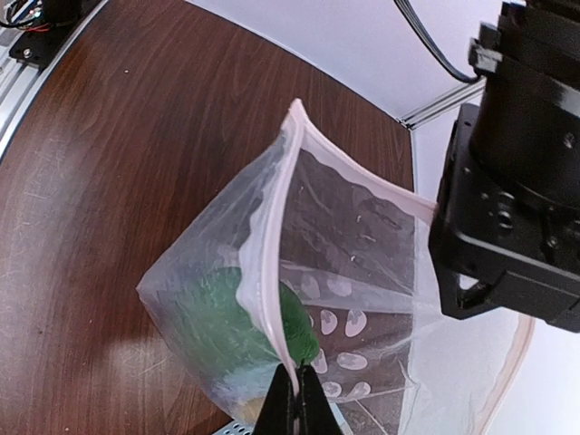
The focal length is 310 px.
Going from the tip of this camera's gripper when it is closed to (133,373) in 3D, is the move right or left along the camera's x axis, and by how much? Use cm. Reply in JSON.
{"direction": "left", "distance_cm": 18.1}

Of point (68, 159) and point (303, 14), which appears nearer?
point (68, 159)

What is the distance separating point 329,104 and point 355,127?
7.2 centimetres

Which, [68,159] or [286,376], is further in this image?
[68,159]

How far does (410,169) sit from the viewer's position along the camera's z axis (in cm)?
66.8

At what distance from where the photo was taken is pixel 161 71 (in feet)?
1.260

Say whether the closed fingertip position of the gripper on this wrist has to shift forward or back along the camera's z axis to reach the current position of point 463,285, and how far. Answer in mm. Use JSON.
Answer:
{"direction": "forward", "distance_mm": 50}

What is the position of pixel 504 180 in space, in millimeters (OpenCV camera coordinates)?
(64, -11, 78)

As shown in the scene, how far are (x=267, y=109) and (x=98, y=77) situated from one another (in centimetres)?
26.6

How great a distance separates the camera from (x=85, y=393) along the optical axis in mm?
241

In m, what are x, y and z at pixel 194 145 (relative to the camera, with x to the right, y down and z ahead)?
(-0.134, -0.094, 0.390)

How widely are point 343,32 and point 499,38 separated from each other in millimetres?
557

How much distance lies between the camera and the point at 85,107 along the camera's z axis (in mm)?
313

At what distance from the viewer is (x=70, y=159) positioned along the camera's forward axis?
0.292 metres

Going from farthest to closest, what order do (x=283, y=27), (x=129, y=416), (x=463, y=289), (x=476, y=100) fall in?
(x=476, y=100), (x=283, y=27), (x=129, y=416), (x=463, y=289)

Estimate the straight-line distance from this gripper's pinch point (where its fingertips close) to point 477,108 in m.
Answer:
0.143

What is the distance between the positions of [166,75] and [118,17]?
14.4 centimetres

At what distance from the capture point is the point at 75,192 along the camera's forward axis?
0.953 ft

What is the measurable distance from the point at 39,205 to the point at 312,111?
1.481ft

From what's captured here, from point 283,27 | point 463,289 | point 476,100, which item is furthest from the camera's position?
point 476,100

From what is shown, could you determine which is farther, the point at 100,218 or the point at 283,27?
the point at 283,27

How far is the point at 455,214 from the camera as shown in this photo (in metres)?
0.073

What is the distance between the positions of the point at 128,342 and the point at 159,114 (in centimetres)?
28.7

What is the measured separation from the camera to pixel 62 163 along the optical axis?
0.285m

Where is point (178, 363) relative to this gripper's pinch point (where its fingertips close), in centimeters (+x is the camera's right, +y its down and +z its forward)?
(-13.7, 11.7, 21.9)

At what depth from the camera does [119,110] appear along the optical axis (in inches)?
13.33

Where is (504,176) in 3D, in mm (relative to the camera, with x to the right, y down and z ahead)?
(64, -12, 78)
